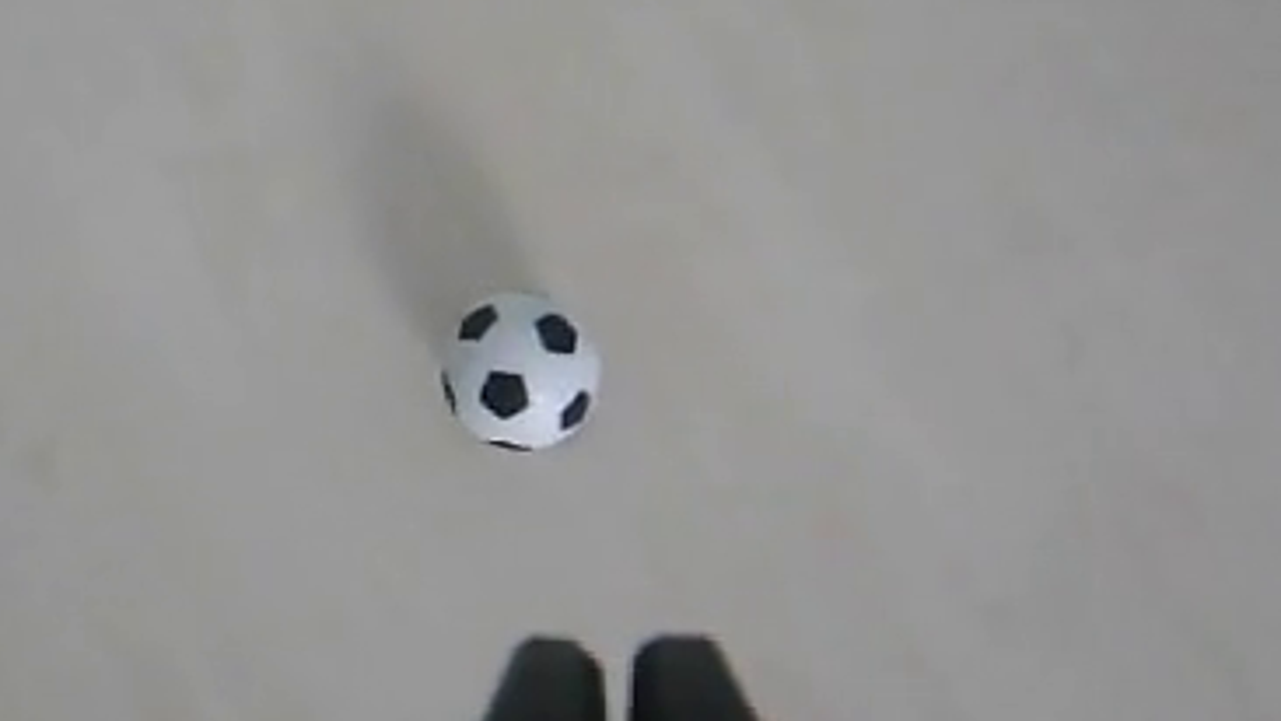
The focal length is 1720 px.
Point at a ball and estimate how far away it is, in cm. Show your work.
Position in the image: (523, 369)
Opposite edges: (442, 372), (600, 372)
Apparent size = 600 - 442 = 158 px
Real size ~ 3.5 cm
Distance from the camera = focal length * real size / apparent size = 1720 * 3.5 / 158 = 38.1 cm
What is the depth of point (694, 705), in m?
0.104
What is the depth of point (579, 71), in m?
0.434
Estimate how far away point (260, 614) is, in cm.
38.5
